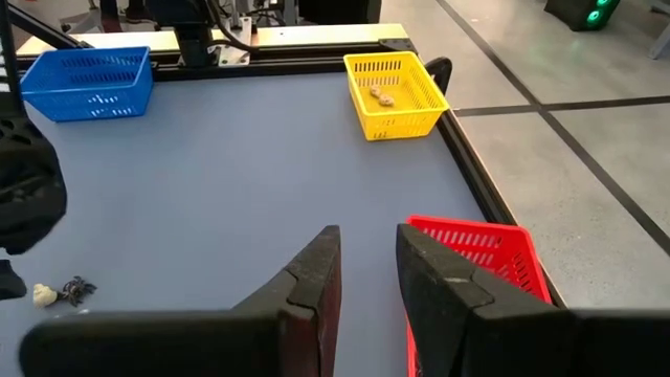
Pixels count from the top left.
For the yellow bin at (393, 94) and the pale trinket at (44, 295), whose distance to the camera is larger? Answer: the yellow bin
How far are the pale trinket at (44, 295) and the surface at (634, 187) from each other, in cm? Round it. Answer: 201 cm
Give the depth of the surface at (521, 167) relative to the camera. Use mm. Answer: 1577 mm
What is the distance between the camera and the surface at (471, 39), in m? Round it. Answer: 2.50 m
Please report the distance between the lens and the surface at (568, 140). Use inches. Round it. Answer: 68 in
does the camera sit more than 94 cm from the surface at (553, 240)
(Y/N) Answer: Y
